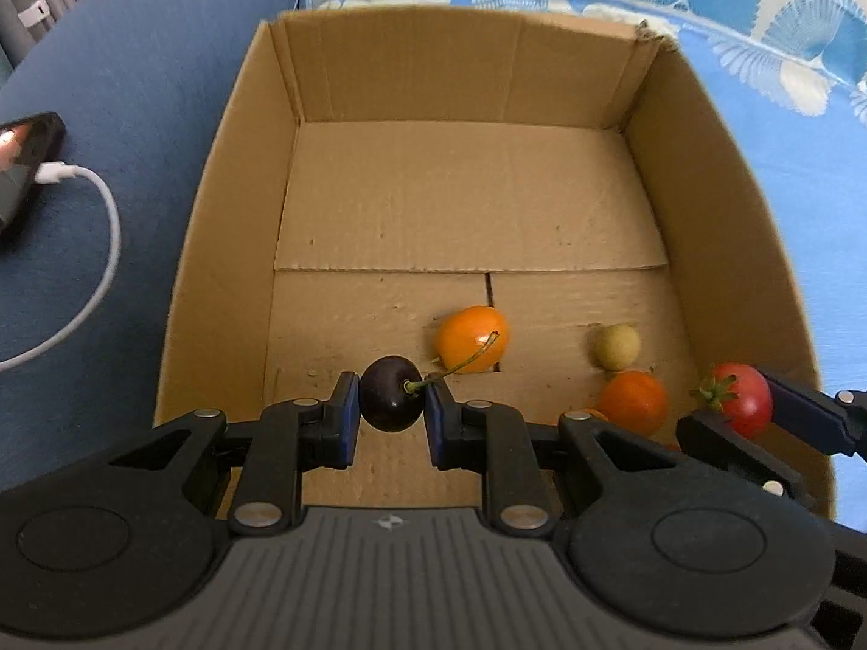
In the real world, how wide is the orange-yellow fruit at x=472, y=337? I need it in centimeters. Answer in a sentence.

The orange-yellow fruit at x=472, y=337 measures 4.0 centimeters across.

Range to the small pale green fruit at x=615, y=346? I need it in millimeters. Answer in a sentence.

The camera sees the small pale green fruit at x=615, y=346 at a depth of 233 millimeters.

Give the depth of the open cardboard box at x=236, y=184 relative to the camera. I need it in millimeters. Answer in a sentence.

The open cardboard box at x=236, y=184 lies at roughly 222 millimeters from the camera.

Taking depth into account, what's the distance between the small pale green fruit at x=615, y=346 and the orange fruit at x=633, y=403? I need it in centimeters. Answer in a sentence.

The distance separating the small pale green fruit at x=615, y=346 and the orange fruit at x=633, y=403 is roughly 3.8 centimeters.

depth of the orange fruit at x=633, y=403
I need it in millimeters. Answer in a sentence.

From the viewpoint of this photo, the orange fruit at x=633, y=403 is 205 millimeters away.

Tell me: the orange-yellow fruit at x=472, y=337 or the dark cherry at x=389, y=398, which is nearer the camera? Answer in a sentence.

Of the orange-yellow fruit at x=472, y=337 and the dark cherry at x=389, y=398, the shallower in depth is the dark cherry.

